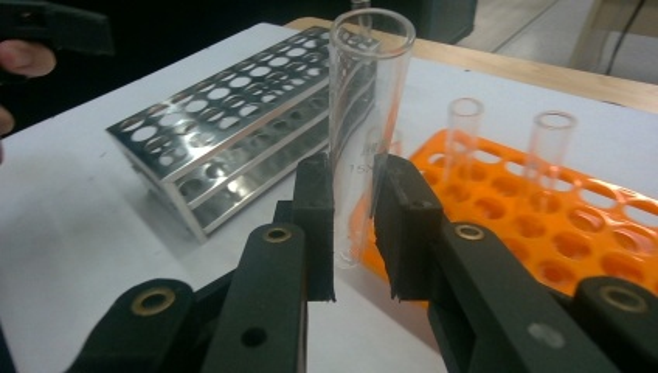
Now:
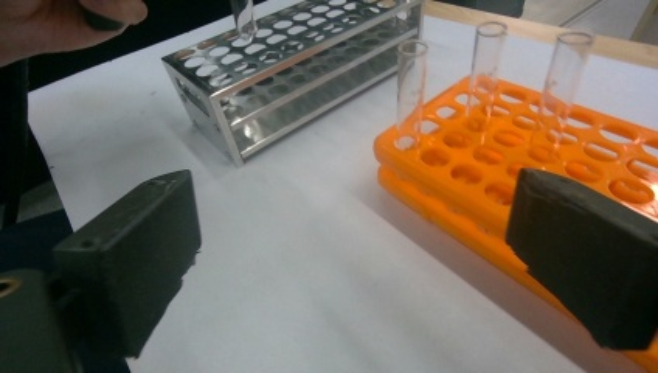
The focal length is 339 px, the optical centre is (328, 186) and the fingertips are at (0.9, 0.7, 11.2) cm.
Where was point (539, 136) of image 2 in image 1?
[522, 203]
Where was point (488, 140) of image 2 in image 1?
[469, 212]
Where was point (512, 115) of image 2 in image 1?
[492, 179]
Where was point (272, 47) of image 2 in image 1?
[230, 111]
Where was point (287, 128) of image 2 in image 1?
[253, 194]
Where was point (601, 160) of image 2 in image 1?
[587, 230]
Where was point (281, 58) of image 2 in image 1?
[240, 125]
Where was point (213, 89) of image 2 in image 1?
[165, 170]
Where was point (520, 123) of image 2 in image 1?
[501, 188]
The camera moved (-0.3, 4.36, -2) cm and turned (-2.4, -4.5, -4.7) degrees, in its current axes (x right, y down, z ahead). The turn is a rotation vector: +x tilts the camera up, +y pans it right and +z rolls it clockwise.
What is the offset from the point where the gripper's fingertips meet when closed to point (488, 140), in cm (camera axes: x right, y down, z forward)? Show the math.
Match in image 1: (469, 212)
Lens distortion: small
With the camera's turn undone = (469, 212) rotated by (2.4, 4.5, 4.7) degrees = (499, 211)
Shift in y = 211 - 140 = 71 px
Pixels from centre = 211 - 186 = 25 px
Depth = (focal length * move down - pixels from centre * move ahead) / shift = (339 * 4.36 - 25 * (-2)) / 71 = (1478.04 - (-50)) / 71 = 1528.04 / 71 = 21.5 cm
Right of the camera = (x - centre x) * depth / focal length = (488 - 328) * 21.5 / 339 = 10.1 cm
Down from the camera = (y - centre y) * depth / focal length = (140 - 186) * 21.5 / 339 = -2.9 cm
From the fingertips = (right, down, depth) - fingertips = (10.1, -2.9, 21.5) - (0.9, 0.7, 11.2) = (9.2, -3.6, 10.3) cm
Between the fingers? no
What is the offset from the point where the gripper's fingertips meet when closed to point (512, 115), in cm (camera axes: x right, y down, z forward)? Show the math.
Match in image 1: (492, 179)
Lens distortion: small
With the camera's turn undone = (492, 179) rotated by (2.4, 4.5, 4.7) degrees = (527, 179)
Shift in y = 179 - 115 = 64 px
Pixels from centre = 179 - 186 = -7 px
Depth = (focal length * move down - pixels from centre * move ahead) / shift = (339 * 4.36 - (-7) * (-2)) / 64 = (1478.04 - 14) / 64 = 1464.04 / 64 = 22.9 cm
Right of the camera = (x - centre x) * depth / focal length = (512 - 328) * 22.9 / 339 = 12.4 cm
Down from the camera = (y - centre y) * depth / focal length = (115 - 186) * 22.9 / 339 = -4.8 cm
From the fingertips = (right, down, depth) - fingertips = (12.4, -4.8, 22.9) - (0.9, 0.7, 11.2) = (11.5, -5.5, 11.7) cm
Between the fingers? no
